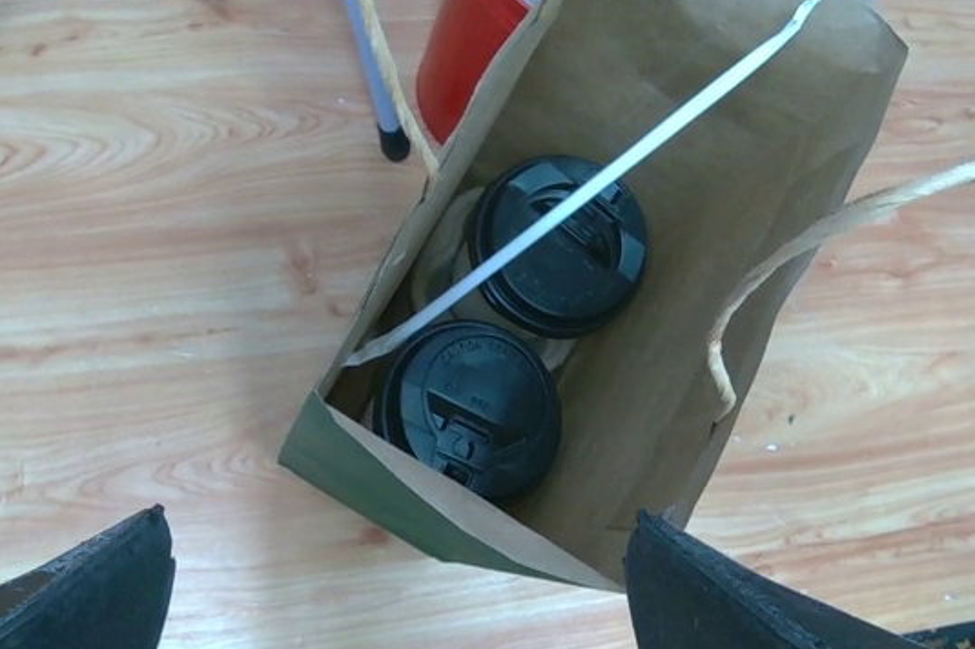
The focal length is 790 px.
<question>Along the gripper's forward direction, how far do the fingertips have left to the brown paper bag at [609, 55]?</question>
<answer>about 9.9 inches</answer>
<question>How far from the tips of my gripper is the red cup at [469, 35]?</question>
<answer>about 14.0 inches</answer>
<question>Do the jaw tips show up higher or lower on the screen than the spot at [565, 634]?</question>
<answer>higher</answer>
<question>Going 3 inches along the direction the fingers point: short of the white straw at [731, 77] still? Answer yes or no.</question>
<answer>yes</answer>
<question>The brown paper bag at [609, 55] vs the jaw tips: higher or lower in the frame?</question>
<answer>higher</answer>
